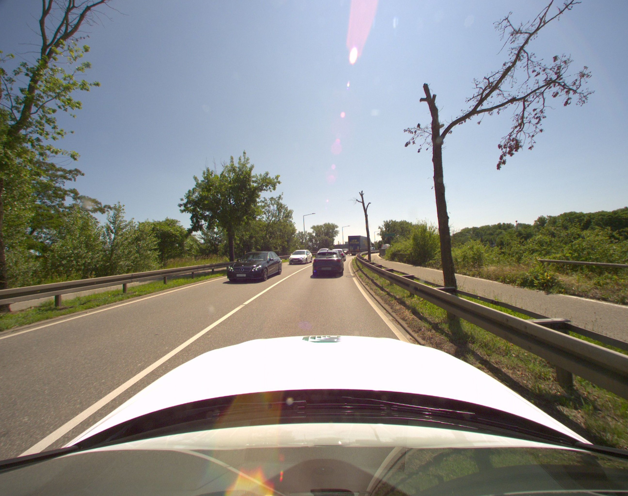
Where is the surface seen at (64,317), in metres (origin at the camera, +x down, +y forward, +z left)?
(1.63, 5.49, 5.94)

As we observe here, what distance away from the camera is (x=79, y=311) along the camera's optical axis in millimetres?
5862

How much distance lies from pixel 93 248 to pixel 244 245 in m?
16.4

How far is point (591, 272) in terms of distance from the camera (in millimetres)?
6484

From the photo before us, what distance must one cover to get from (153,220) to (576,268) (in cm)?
2967

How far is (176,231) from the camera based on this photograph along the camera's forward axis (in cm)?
2316

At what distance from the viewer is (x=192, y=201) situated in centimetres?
1605

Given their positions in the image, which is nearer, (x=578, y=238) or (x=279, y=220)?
(x=578, y=238)

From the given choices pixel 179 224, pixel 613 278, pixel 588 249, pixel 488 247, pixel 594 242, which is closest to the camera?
pixel 613 278

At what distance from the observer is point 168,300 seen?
7333 mm

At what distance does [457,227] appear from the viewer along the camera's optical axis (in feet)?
77.6

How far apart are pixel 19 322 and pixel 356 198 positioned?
16.5m

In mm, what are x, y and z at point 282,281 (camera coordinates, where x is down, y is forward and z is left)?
(1656, 11402, 1743)

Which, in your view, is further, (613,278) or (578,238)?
(578,238)

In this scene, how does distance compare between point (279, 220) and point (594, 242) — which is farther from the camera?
point (279, 220)

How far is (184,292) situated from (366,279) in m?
7.18

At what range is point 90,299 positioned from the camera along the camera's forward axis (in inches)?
285

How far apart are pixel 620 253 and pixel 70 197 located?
1170 inches

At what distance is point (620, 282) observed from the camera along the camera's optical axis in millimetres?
4633

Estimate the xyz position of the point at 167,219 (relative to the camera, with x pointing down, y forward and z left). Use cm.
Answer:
(-284, 2467, 1590)

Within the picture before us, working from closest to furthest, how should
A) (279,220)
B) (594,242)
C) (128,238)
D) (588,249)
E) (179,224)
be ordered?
(594,242)
(588,249)
(128,238)
(179,224)
(279,220)

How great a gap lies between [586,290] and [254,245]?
28.3 m

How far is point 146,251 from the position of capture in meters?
18.6
